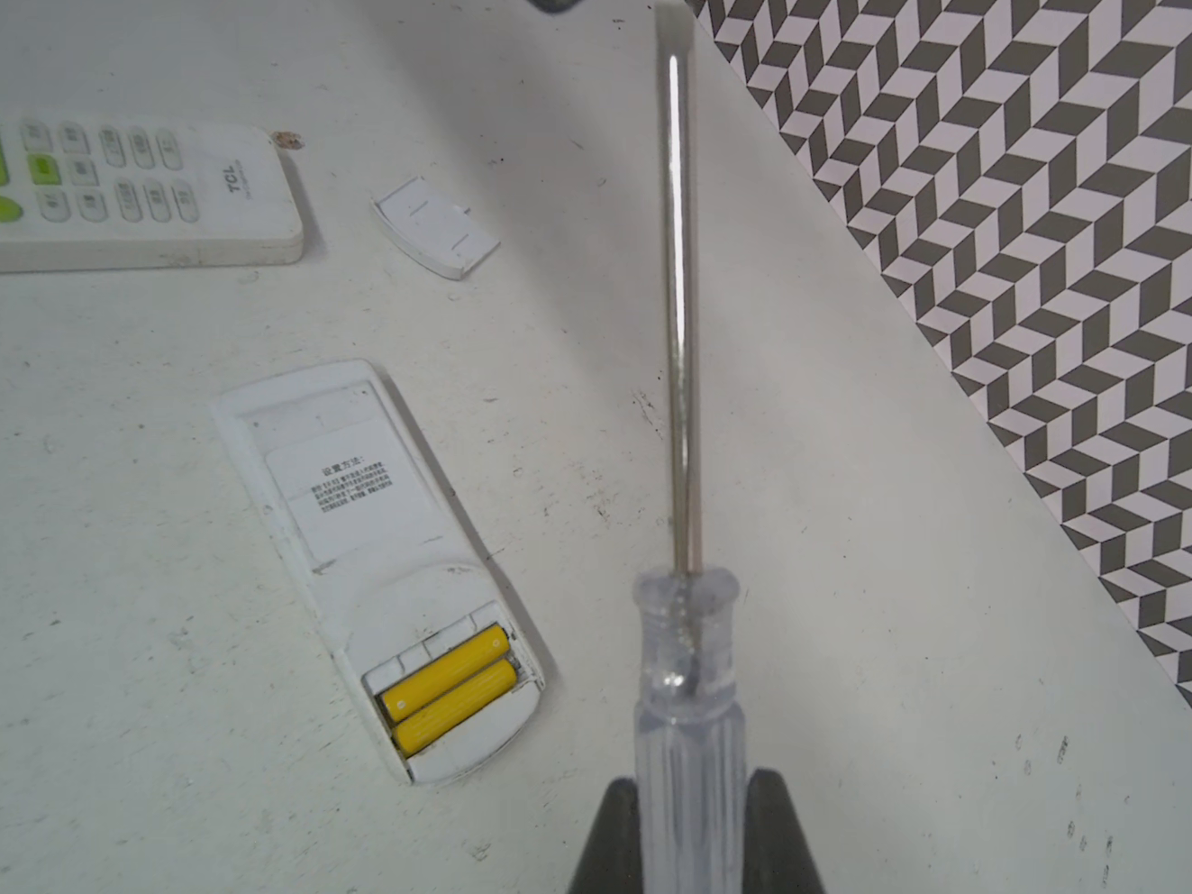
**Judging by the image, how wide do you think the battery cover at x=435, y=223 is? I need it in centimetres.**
5.2 cm

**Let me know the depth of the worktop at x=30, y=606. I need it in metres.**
0.171 m

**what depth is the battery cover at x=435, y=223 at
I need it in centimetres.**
29.6 cm

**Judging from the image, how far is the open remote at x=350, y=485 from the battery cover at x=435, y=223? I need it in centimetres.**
14.4 cm

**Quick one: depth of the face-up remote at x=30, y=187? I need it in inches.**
8.1 in

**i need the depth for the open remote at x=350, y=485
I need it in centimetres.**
21.6 cm

